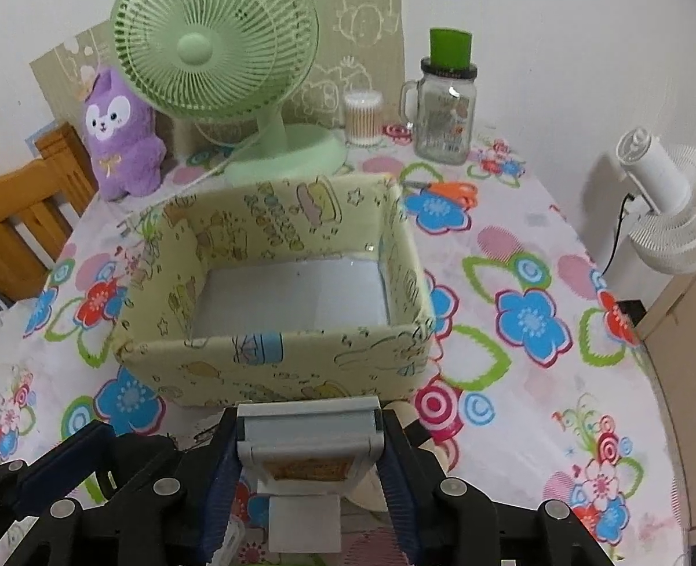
the spot at <408, 228> depth (from camera) - 24.1 centimeters
camera range to the spot at <444, 463> - 22.2 centimeters
the spot at <89, 61> distance to camera - 37.8 centimeters
the spot at <186, 376> distance from viewpoint - 21.0 centimeters
sensor-to-spot at <323, 372> distance - 21.1 centimeters
the spot at <53, 420> depth value - 24.7 centimeters
distance from camera to the spot at <585, 510> - 18.8 centimeters
true distance the spot at <323, 372> to the spot at <53, 420> - 29.4 centimeters
